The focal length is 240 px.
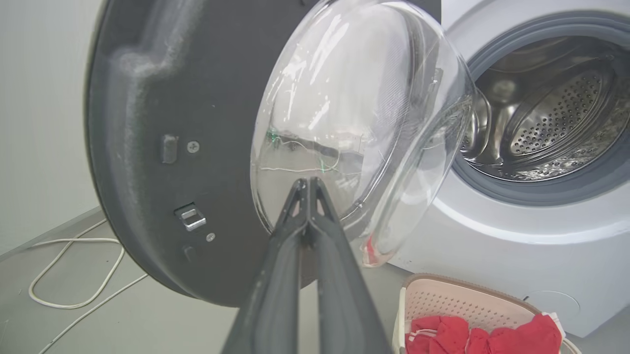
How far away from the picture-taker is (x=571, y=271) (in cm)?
47.8

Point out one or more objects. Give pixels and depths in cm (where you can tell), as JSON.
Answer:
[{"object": "white cable", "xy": [91, 299]}, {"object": "white boxy washing machine", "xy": [492, 245], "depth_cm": 53.1}, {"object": "beige perforated basket", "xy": [443, 300], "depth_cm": 53.4}]

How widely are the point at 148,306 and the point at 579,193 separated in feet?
3.17

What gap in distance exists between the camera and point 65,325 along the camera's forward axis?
1.708 ft

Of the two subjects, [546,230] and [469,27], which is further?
[546,230]

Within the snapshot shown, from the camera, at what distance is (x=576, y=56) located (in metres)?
0.58

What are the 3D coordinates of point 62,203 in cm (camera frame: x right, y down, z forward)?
(-75.9, 10.2, 69.6)

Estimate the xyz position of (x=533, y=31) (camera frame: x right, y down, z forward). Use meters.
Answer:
(0.355, -0.225, 0.371)

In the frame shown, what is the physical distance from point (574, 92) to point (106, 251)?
140.2 centimetres

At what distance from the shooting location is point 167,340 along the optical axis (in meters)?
0.52

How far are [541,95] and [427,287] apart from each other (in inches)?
25.07

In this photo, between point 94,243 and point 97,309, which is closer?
point 97,309

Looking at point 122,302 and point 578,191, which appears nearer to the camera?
point 578,191

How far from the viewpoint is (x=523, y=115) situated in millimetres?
713

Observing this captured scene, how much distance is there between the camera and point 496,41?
399 mm

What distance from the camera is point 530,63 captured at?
644mm

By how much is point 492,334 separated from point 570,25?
60.1cm

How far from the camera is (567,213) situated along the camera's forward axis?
454 mm
